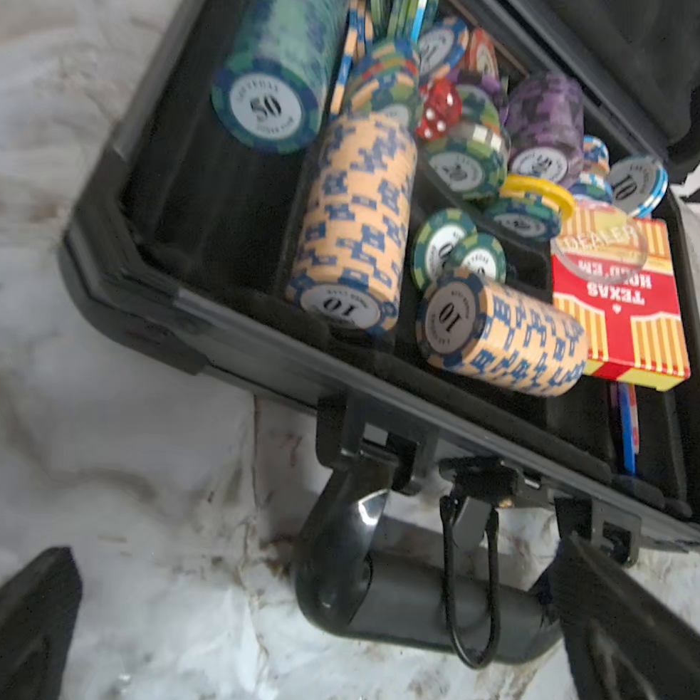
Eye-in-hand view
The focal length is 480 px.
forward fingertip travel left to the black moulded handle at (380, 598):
3 centimeters
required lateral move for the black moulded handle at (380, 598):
Right
